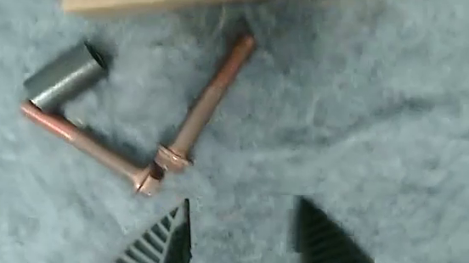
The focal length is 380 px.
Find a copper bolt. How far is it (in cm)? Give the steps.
Pixel: (172, 157)
Edge pixels: (164, 169), (254, 48)
Span in the image = √((254 - 164)² + (169 - 48)²) = 151 px
Real span ≈ 7.3 cm
Distance from the camera = focal length · real span / span in the image = 380 · 7.3 / 151 = 18.4 cm
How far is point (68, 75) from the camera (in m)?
0.18
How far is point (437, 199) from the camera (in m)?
0.19
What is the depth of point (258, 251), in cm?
20.3
